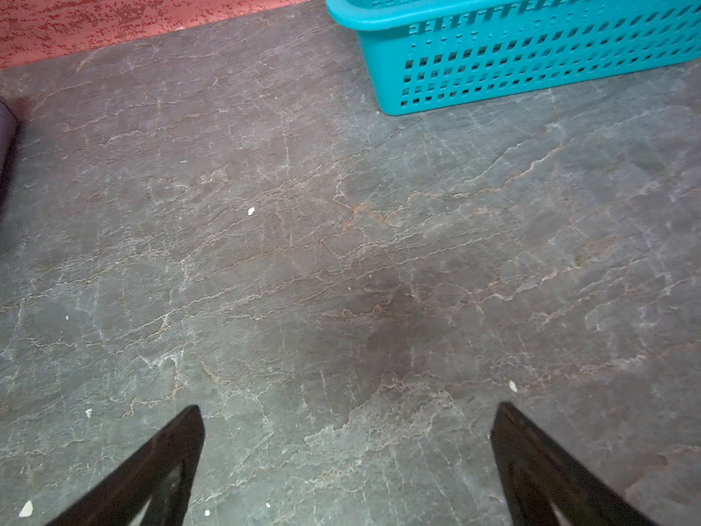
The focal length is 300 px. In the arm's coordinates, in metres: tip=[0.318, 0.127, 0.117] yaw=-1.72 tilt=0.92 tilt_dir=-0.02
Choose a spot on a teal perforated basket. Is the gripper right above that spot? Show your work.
Teal perforated basket: at (446, 51)
Where the gripper would land: (371, 417)
Offset right in the picture ≈ 0.066 m
Offset up in the picture ≈ 0.222 m
Picture right, in the arm's axes = (cos(yaw), sin(yaw)) = (cos(-1.72), sin(-1.72)) = (-0.149, -0.989)
Picture up, in the arm's axes = (-sin(yaw), cos(yaw)) = (0.989, -0.149)
Move = offset right × picture right + offset up × picture up = 0.066 × (-0.149, -0.989) + 0.222 × (0.989, -0.149) = (0.210, -0.098) m
Goal = tip + move = (0.318, 0.127) + (0.210, -0.098) = (0.528, 0.029) m
Distance to move = √(0.210² + (-0.098)²) = 0.232 m
Lined up (within 0.02 m)? 0.232 ≥ 0.02, so no
